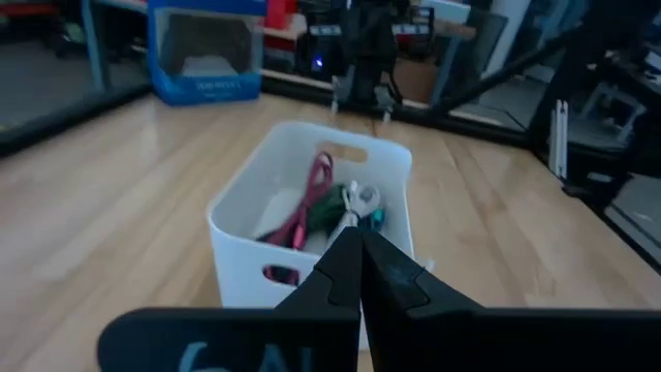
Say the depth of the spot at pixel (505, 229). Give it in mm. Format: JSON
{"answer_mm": 406}
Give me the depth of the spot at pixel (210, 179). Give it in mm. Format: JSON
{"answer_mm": 376}
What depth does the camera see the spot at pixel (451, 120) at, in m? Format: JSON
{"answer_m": 0.708}
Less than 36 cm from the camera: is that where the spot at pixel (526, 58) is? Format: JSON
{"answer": false}
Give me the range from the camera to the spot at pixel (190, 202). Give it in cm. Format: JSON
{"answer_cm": 33.2}
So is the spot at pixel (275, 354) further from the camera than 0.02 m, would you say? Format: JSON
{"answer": true}
